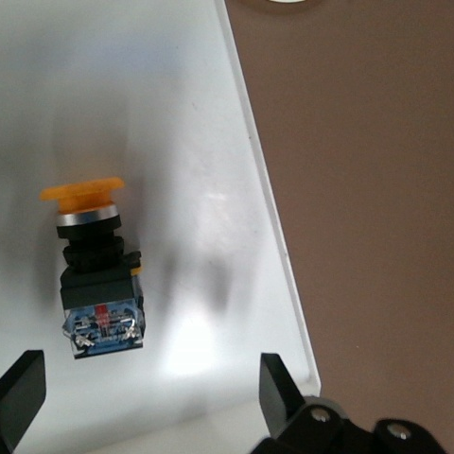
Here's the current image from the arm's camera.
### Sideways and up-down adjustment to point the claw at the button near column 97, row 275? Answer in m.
Shift 0.028 metres left and 0.036 metres up.

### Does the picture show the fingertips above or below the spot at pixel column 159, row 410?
The fingertips appear above the spot at pixel column 159, row 410 in the picture.

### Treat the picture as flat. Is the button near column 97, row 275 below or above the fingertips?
In the picture, the button near column 97, row 275 is above the fingertips.

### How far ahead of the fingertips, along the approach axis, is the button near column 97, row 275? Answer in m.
Still 0.013 metres.

